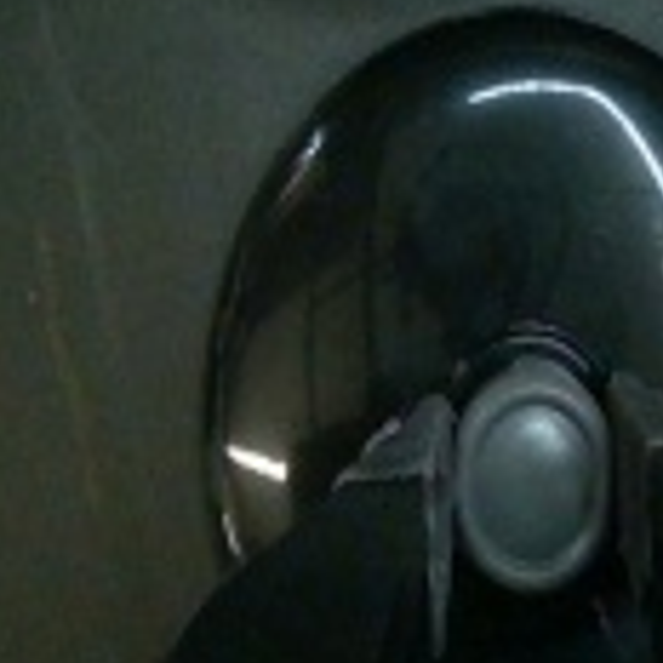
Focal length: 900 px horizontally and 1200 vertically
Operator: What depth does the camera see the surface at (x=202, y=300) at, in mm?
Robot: 169
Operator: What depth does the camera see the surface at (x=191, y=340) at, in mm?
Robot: 169
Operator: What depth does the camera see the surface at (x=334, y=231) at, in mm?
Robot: 156
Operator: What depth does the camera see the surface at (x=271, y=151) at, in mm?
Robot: 166
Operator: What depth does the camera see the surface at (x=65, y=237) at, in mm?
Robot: 171
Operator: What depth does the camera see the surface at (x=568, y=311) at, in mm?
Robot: 149
